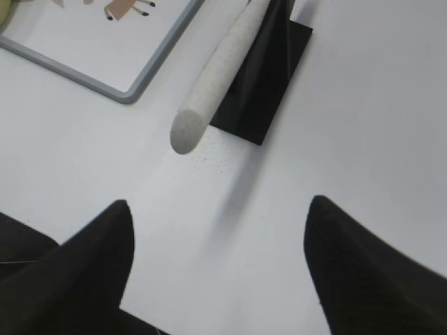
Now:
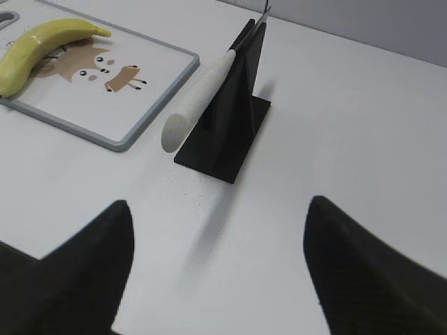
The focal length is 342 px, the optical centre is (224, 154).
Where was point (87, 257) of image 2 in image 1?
on the gripper
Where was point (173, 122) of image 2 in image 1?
[185, 121]
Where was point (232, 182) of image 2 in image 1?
[259, 143]
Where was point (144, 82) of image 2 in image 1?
[153, 4]
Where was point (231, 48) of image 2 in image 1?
out of view
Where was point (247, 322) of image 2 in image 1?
[272, 307]
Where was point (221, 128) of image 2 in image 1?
[248, 86]
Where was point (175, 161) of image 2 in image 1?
hidden
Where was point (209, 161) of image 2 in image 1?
[233, 121]
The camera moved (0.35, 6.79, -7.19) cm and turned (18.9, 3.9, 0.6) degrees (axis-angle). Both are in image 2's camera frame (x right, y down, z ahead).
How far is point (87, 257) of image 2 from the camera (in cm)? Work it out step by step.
In image 1: it moves with the camera, so can't triangulate
Estimated depth ≈ 8.4 cm
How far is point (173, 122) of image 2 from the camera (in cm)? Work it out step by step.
In image 1: (185, 121)
Lens distortion: small
Without the rotation = (185, 121) rotated by (-18.9, -3.9, -0.6) degrees = (160, 236)
Shift in y = 236 - 122 = 114 px
Pixels from centre = 236 - 154 = 82 px
Depth = (focal length × move down - pixels from centre × move ahead) / shift = (342 × 6.79 - 82 × (-7.19)) / 114 = (2322.18 - (-589.58)) / 114 = 2911.76 / 114 = 25.5 cm
